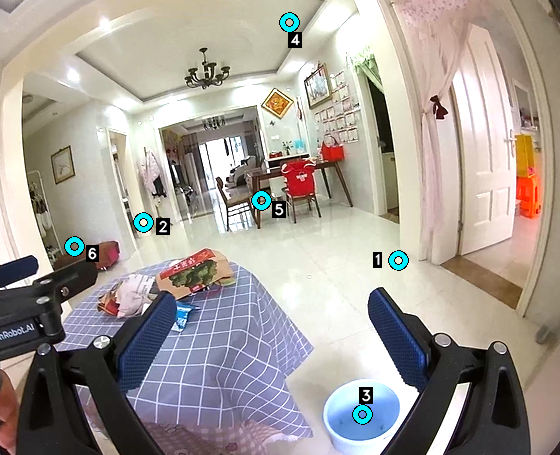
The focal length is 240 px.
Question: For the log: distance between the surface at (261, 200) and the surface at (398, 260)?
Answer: Roughly 3.50 metres.

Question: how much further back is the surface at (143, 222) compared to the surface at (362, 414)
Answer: Roughly 3.27 metres.

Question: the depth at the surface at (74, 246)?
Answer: Roughly 2.59 metres.

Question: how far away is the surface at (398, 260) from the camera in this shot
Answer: Roughly 1.77 metres.

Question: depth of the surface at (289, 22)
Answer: Roughly 2.13 metres.

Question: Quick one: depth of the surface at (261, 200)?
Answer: Roughly 4.89 metres.

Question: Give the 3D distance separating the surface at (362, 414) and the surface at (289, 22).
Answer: Roughly 3.55 metres.

